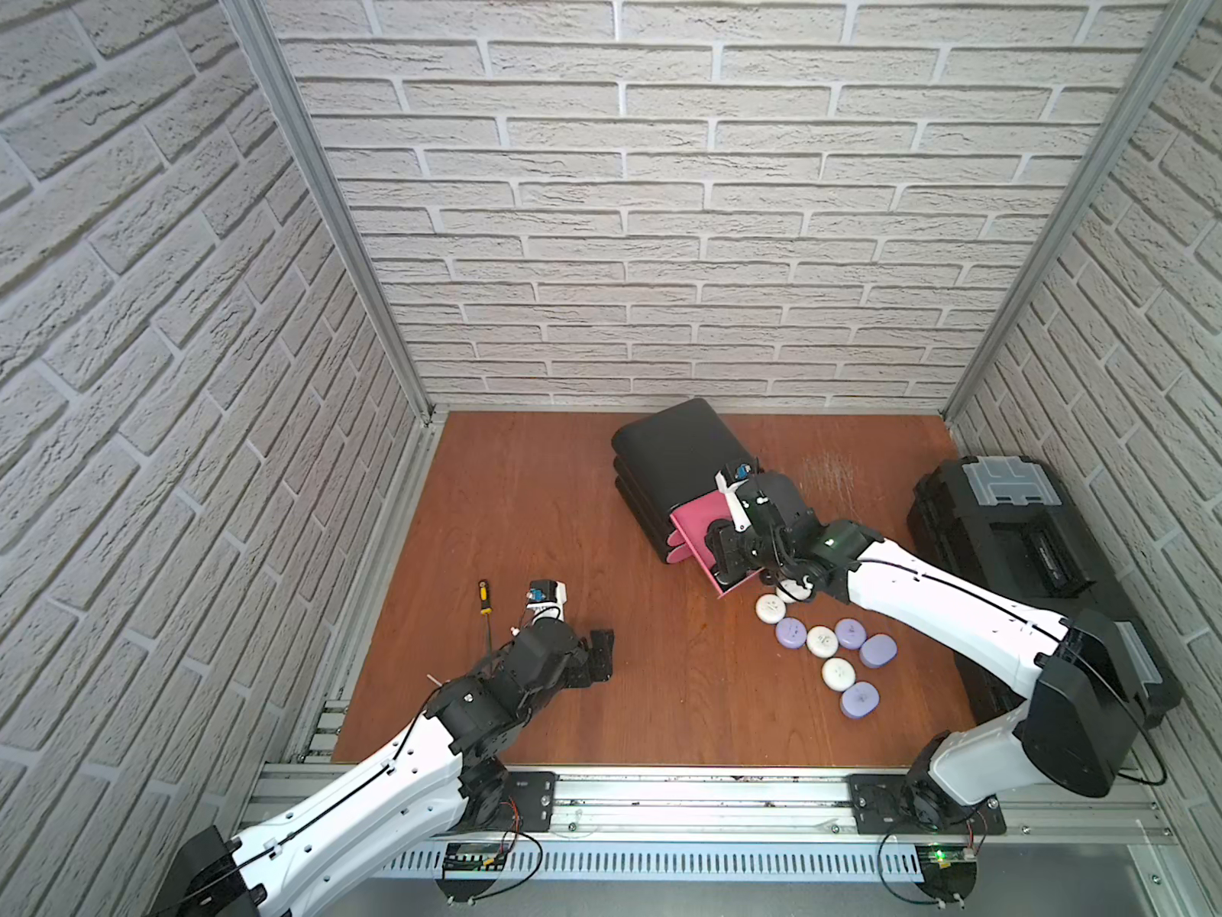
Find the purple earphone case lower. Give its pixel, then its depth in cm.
(859, 698), 82.6 cm
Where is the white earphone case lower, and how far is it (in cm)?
(838, 674), 85.3 cm
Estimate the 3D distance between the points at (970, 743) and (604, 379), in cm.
90.3
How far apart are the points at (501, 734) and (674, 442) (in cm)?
53.7
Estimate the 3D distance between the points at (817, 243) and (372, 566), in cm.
100.5
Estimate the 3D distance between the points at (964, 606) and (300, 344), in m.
0.944
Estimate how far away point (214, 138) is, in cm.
67.4
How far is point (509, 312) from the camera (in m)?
1.077
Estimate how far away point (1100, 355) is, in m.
0.852
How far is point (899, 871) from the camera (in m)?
0.714
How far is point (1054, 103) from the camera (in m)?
0.802
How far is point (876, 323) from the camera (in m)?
1.101
